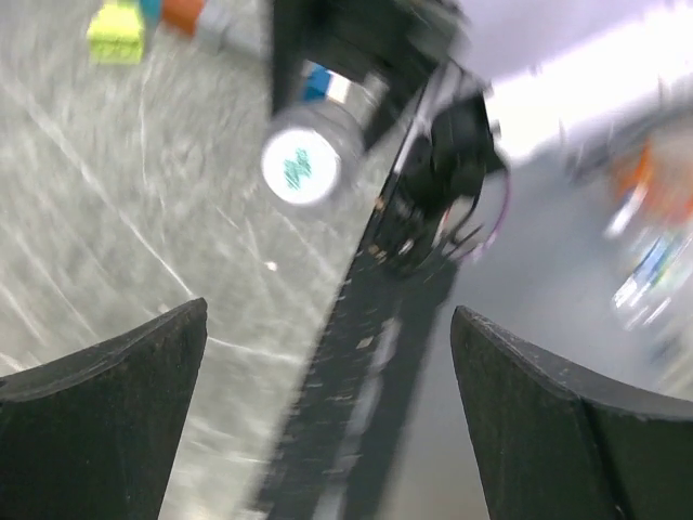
- How far away does the surface at x=664, y=157 sit from the point where this was shot? [cm]
= 74.1
- Of the surface at x=645, y=345 and the surface at x=16, y=141, which lies nearer to the camera?
= surface at x=16, y=141
- please estimate depth for the surface at x=33, y=64
[cm]
= 39.3
- Find the depth of the surface at x=18, y=142. [cm]
= 36.3
- how far away is the surface at x=366, y=324 from the surface at x=645, y=345
[cm]
= 46.6
- Camera distance of the surface at x=366, y=324? [cm]
= 43.9
- What depth would a depth sensor at the camera report for the surface at x=258, y=147? [cm]
= 46.4
- How distant is the surface at x=664, y=157 from the surface at x=16, y=141? [cm]
= 93.3
